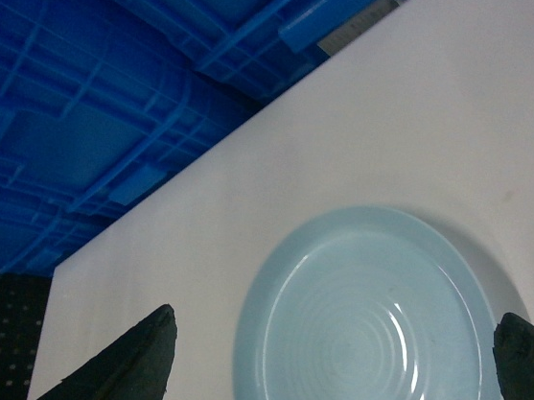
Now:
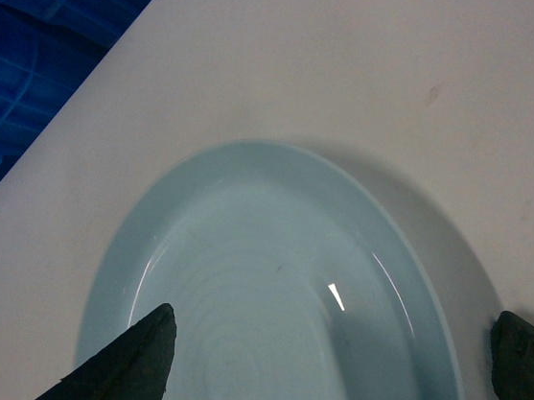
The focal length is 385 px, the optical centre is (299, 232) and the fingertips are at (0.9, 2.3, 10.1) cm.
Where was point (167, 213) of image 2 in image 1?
[311, 240]
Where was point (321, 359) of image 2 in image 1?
[416, 353]
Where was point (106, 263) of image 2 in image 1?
[265, 266]
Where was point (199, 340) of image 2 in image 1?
[328, 327]
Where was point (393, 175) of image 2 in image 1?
[476, 242]
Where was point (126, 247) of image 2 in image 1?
[279, 258]
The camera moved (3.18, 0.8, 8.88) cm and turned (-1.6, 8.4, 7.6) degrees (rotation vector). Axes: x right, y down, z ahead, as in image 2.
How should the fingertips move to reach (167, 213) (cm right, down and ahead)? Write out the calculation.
Same point in image 1: (311, 240)
Lens distortion: small
With the camera's turn undone = (311, 240) rotated by (1.6, -8.4, -7.6) degrees = (255, 231)
Parallax in x = 255 - 167 = 88 px
Pixels from centre = 255 - 299 = -44 px
Depth = (focal length · move right - pixels from centre · move ahead) / parallax = (385 · 3.18 - (-44) · 8.88) / 88 = (1224.3 - (-390.72)) / 88 = 1615.02 / 88 = 18.4 cm
Right of the camera = (x - centre x) · depth / focal length = (167 - 299) · 18.4 / 385 = -6.3 cm
Down from the camera = (y - centre y) · depth / focal length = (213 - 232) · 18.4 / 385 = -0.9 cm
Offset = (right, down, depth) - fingertips = (-6.3, -0.9, 18.4) - (0.9, 2.3, 10.1) = (-7.2, -3.2, 8.3) cm
If I closed now, would that point be between the fingertips? no
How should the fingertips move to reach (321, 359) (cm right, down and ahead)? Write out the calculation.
Same point in image 1: (416, 353)
Lens distortion: small
With the camera's turn undone = (416, 353) rotated by (1.6, -8.4, -7.6) degrees = (370, 325)
Parallax in x = 370 - 321 = 49 px
Pixels from centre = 370 - 299 = 71 px
Depth = (focal length · move right - pixels from centre · move ahead) / parallax = (385 · 3.18 - 71 · 8.88) / 49 = (1224.3 - 630.48) / 49 = 593.82 / 49 = 12.1 cm
Right of the camera = (x - centre x) · depth / focal length = (321 - 299) · 12.1 / 385 = 0.7 cm
Down from the camera = (y - centre y) · depth / focal length = (359 - 232) · 12.1 / 385 = 4.0 cm
Offset = (right, down, depth) - fingertips = (0.7, 4.0, 12.1) - (0.9, 2.3, 10.1) = (-0.2, 1.7, 2.0) cm
If I closed now, would that point be between the fingertips? no
